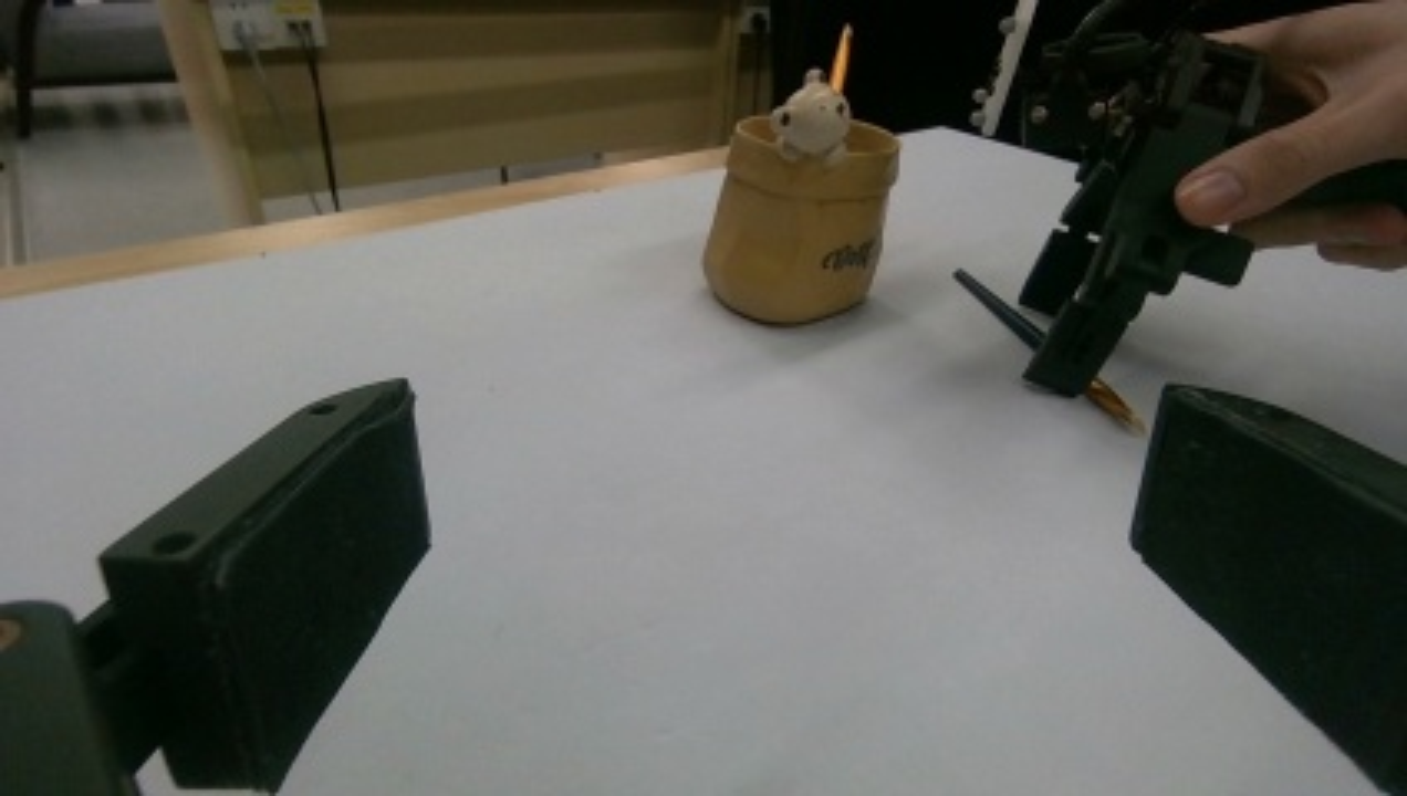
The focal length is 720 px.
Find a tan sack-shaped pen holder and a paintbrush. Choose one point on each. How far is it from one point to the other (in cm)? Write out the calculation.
Tan sack-shaped pen holder: at (794, 247), depth ≈ 30.7 cm
Paintbrush: at (1100, 393), depth ≈ 28.8 cm
Difference across the image ≈ 13.6 cm
Depth difference = 30.7 - 28.8 = 1.9 cm
Total distance = √(difference across the image² + depth difference²) = √(13.6² + 1.9²) = 13.7 cm
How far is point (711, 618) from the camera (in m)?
0.19
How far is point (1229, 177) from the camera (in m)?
0.23
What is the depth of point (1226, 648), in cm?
19.3
